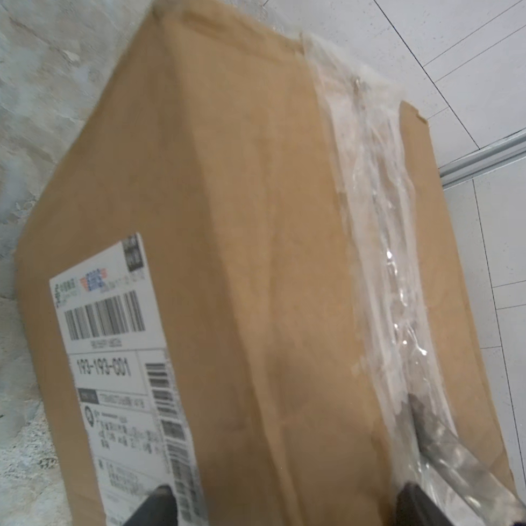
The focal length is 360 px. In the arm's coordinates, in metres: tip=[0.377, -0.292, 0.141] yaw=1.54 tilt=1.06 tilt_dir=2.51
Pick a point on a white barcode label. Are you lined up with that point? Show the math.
White barcode label: pixel (115, 344)
Where the gripper would land, going straight down: (281, 505)
Gap right in the picture ≈ -0.035 m
Gap up in the picture ≈ 0.039 m
Picture right, in the arm's axes = (cos(yaw), sin(yaw)) = (cos(1.54), sin(1.54)) = (0.031, 1.000)
Picture up, in the arm's axes = (-sin(yaw), cos(yaw)) = (-1.000, 0.031)
Move = gap right × picture right + gap up × picture up = -0.035 × (0.031, 1.000) + 0.039 × (-1.000, 0.031) = (-0.040, -0.034) m
New position = tip + move = (0.377, -0.292) + (-0.040, -0.034) = (0.337, -0.326) m
Distance to move = √((-0.040)² + (-0.034)²) = 0.052 m
Lined up (within 0.02 m)? 0.052 ≥ 0.02, so no
